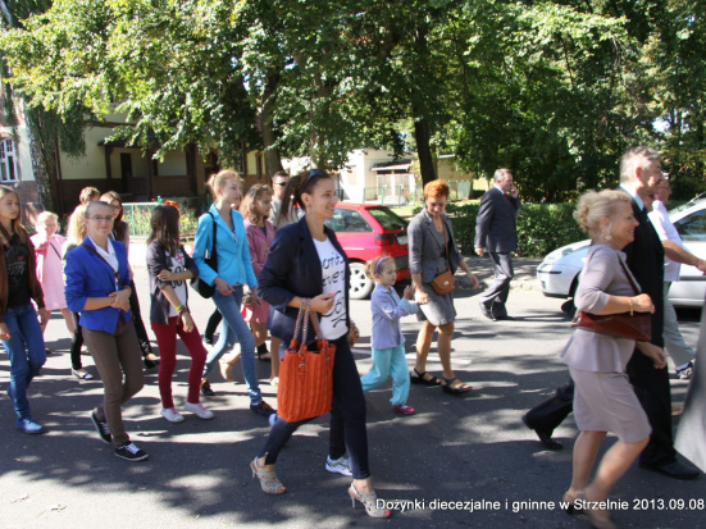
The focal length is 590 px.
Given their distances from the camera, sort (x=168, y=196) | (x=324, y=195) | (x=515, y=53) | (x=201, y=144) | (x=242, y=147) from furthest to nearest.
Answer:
(x=168, y=196) > (x=242, y=147) > (x=201, y=144) > (x=515, y=53) > (x=324, y=195)

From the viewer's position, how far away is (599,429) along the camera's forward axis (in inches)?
119

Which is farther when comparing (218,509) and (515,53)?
(515,53)

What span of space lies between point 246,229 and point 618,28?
32.1ft

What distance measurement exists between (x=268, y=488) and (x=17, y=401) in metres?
2.41

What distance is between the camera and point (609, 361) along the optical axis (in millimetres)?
2961

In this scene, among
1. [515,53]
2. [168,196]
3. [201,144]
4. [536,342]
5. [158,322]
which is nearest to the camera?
[158,322]

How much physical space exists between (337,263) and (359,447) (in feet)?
3.45

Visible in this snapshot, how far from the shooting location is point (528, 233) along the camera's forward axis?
13.2m

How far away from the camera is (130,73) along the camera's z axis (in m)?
15.2

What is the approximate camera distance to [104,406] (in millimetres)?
4072

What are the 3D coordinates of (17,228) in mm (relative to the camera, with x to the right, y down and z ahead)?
(-2678, -286, 4728)

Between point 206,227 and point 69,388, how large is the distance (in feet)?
7.64

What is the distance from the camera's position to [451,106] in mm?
16207

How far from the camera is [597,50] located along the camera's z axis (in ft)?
42.7

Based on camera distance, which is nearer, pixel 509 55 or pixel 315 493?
pixel 315 493

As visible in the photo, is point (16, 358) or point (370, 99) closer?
point (16, 358)

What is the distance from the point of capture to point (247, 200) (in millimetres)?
5591

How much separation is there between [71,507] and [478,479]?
2.45 m

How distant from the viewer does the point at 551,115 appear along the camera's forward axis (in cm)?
1361

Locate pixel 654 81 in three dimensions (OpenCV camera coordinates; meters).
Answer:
(6.93, -4.22, 13.40)

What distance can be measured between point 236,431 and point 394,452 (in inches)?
49.9

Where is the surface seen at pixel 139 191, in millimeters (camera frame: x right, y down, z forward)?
(-10636, -3632, 29367)
